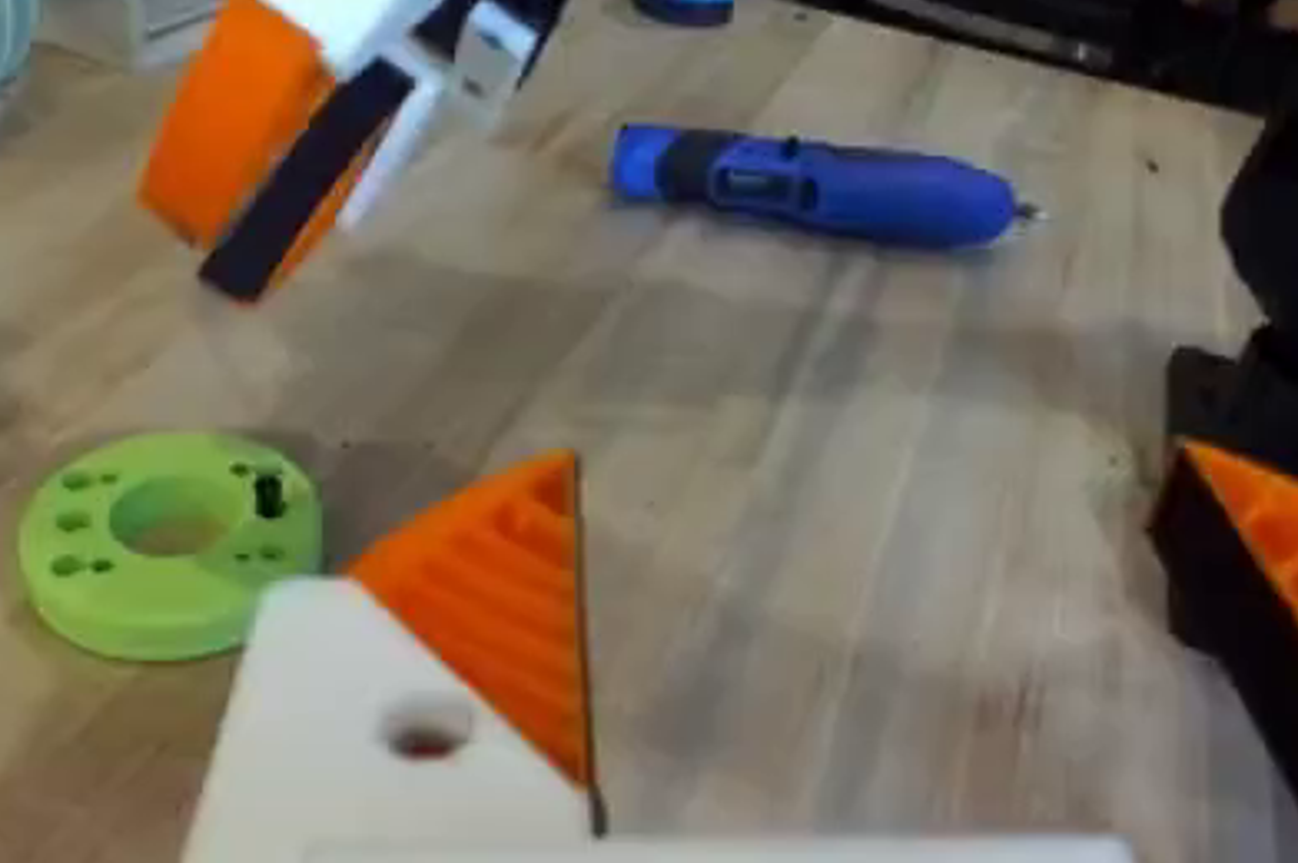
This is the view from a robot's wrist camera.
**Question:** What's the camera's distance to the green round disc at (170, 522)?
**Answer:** Estimated at 39.2cm.

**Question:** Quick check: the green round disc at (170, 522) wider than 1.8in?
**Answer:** Yes

